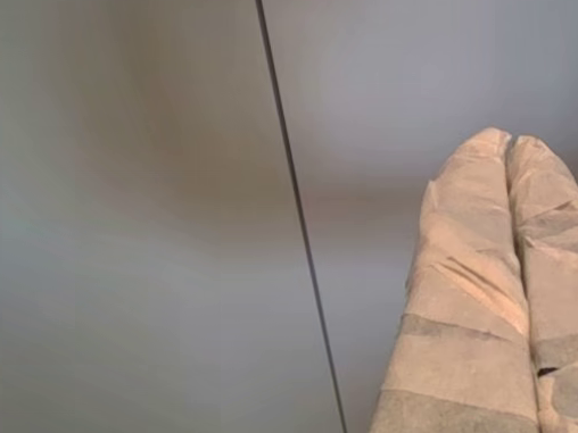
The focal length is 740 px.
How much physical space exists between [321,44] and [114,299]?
1.140 feet

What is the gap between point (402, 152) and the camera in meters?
0.592

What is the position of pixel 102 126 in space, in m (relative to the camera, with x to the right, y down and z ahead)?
(-0.135, -0.068, 0.589)

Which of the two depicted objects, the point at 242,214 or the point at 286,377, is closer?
the point at 242,214

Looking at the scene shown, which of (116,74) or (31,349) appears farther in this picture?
(31,349)

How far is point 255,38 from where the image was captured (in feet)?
1.722

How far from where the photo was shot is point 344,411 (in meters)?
0.899

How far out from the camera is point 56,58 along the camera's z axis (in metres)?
0.547

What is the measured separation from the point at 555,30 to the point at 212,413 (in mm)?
607

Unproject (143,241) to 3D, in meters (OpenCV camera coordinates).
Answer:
(-0.122, 0.021, 0.683)

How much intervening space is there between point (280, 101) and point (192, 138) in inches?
3.00

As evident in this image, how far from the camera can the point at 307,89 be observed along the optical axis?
0.554 m

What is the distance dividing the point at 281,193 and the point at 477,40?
0.213 meters

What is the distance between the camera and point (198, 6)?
509 mm

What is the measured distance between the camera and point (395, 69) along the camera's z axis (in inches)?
21.09

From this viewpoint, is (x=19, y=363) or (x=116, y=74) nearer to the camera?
(x=116, y=74)

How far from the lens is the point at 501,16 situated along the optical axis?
0.496 m

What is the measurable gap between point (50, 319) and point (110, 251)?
12.4 centimetres

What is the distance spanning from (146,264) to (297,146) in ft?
0.652

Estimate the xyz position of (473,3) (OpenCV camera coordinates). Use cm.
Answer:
(12.6, -14.7, 49.2)

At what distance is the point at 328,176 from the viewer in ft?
2.021
